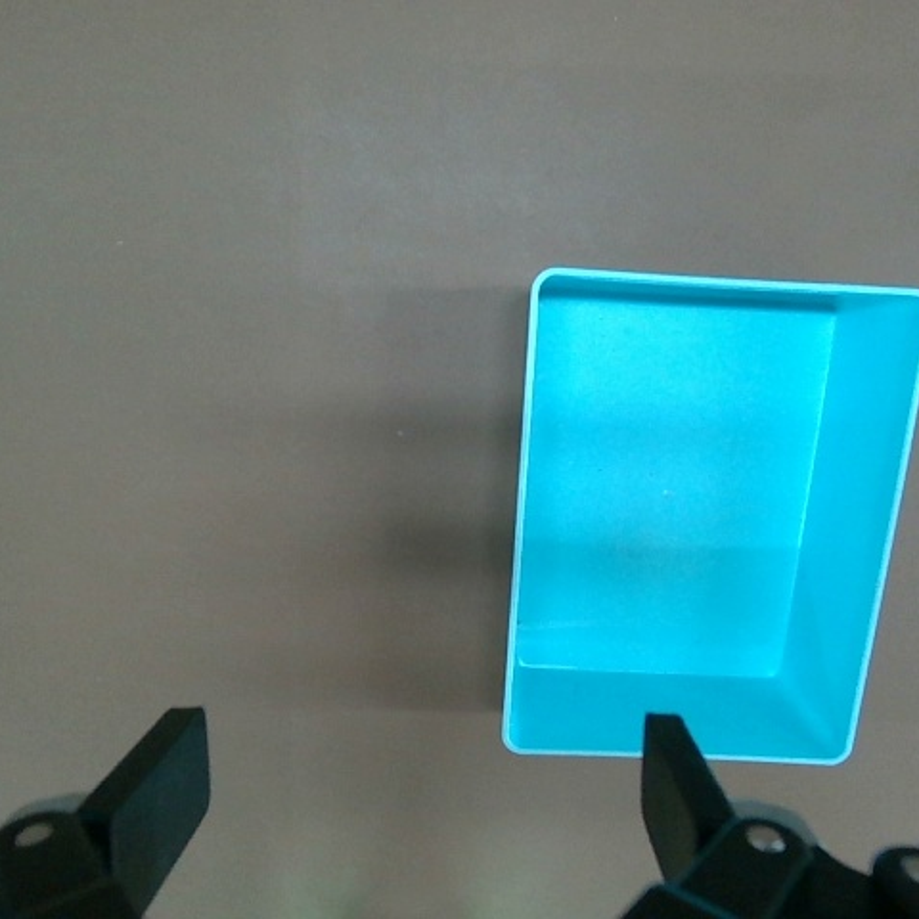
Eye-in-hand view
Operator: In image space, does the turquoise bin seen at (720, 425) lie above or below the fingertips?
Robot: In the photo, the turquoise bin seen at (720, 425) is above the fingertips.
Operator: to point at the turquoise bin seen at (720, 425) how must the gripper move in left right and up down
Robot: Correction is 19.3 cm right and 4.2 cm up.
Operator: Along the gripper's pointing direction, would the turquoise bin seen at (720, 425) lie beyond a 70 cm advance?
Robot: Nope.
